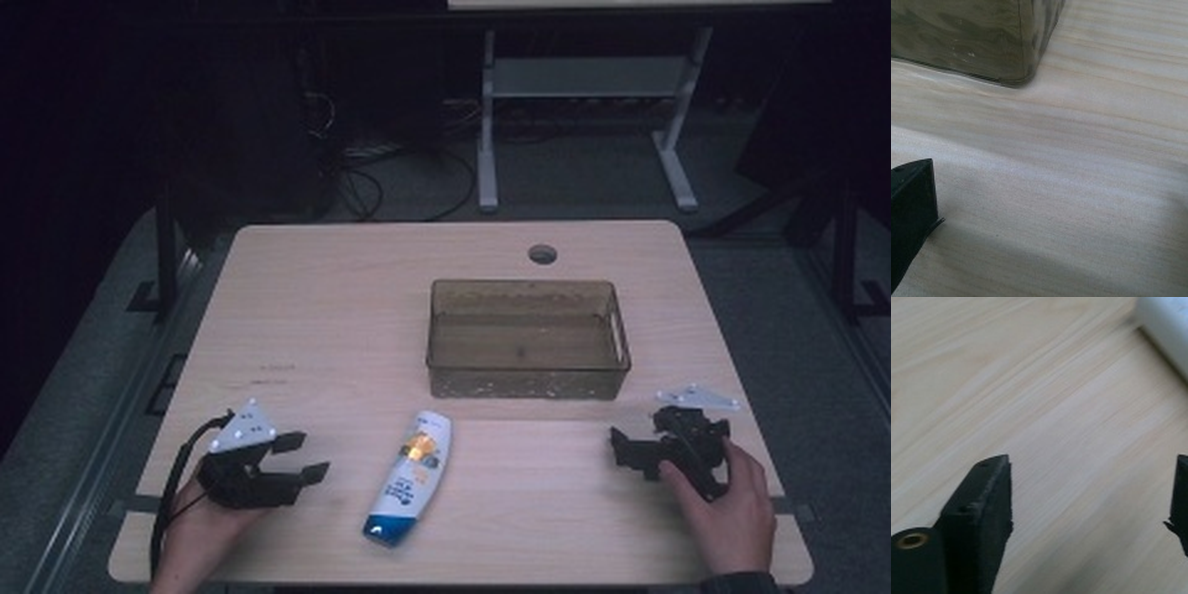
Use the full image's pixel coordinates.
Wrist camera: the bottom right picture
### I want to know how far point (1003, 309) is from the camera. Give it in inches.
8.6

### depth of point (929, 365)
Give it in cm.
19.1

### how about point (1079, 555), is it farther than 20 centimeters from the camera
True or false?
false

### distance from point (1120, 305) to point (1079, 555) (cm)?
17.2

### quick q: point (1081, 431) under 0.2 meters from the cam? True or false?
true

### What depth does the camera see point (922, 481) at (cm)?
15.2

